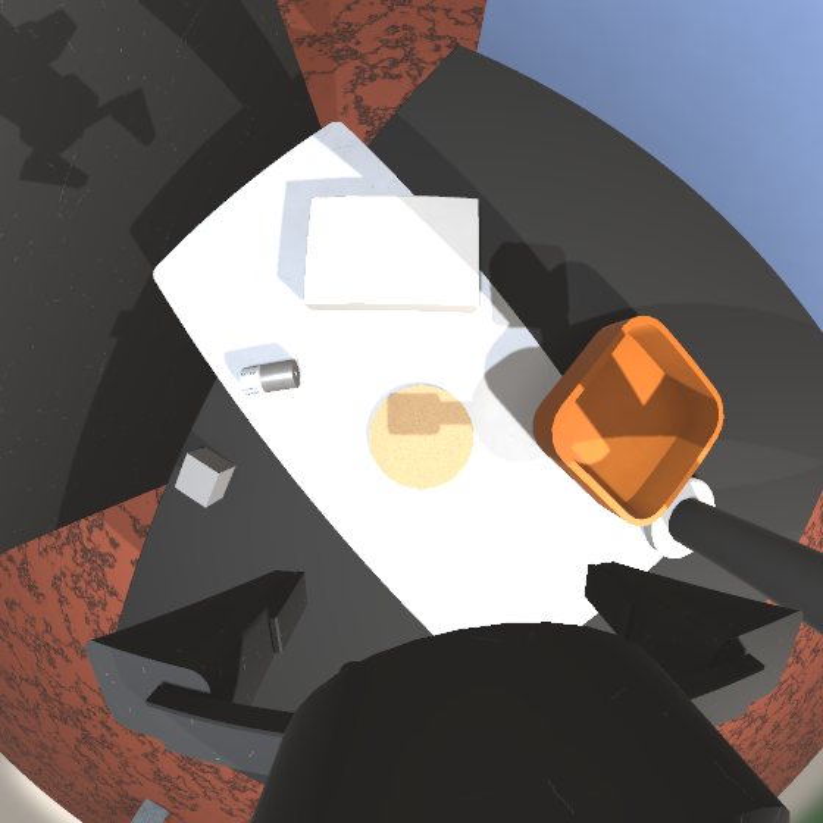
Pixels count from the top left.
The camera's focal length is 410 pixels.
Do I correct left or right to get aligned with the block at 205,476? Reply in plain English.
To grasp the block at 205,476, the jaws have to slide left.

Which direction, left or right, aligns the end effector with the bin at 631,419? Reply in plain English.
To line up with the bin at 631,419, the gripper must shift right.

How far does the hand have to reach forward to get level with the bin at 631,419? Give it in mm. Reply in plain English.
The axial distance from the jaws to the bin at 631,419 is 265 mm.

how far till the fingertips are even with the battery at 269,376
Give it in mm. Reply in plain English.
Along the tool axis, the battery at 269,376 sits beyond the tool tip by 241 mm.

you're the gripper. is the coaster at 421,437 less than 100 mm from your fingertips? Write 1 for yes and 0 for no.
0

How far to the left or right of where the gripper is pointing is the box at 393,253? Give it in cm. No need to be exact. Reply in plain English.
Seen from the wrist camera, the box at 393,253 is offset from the fingertips by 3 cm to the left.

